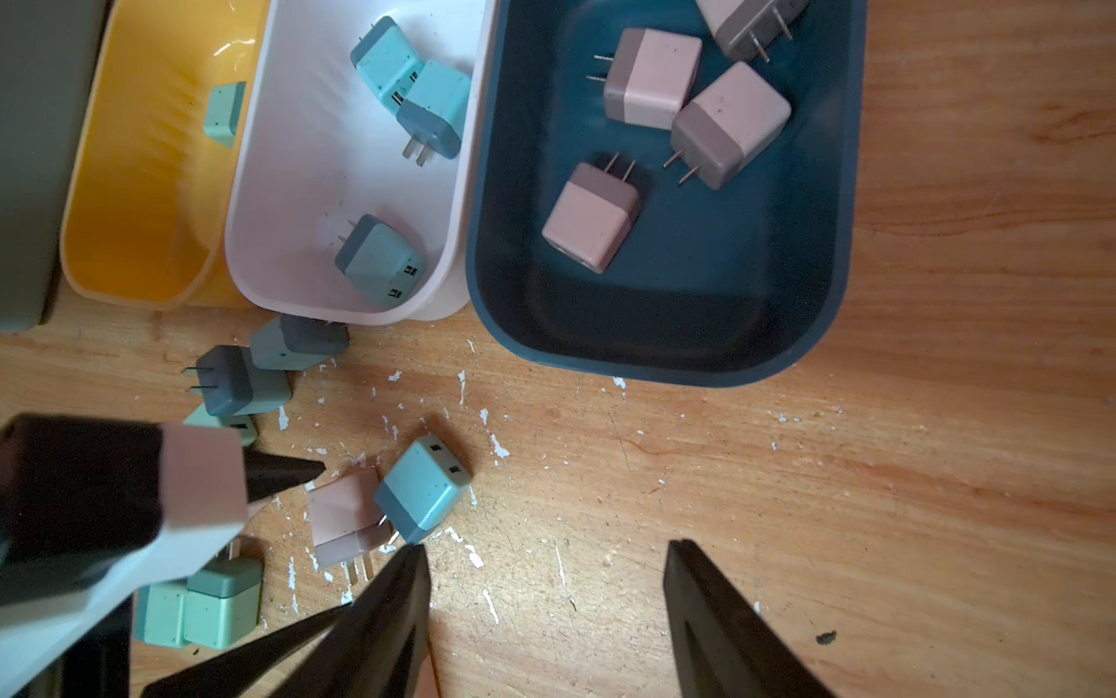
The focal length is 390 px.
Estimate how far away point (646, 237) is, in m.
0.237
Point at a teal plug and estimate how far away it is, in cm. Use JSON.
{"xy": [385, 59], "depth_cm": 27.2}
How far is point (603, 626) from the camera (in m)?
0.223
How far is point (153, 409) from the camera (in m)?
0.337
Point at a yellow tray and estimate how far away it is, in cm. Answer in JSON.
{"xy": [153, 173], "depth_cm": 33.3}
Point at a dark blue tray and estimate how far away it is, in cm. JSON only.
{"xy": [715, 299], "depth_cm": 22.2}
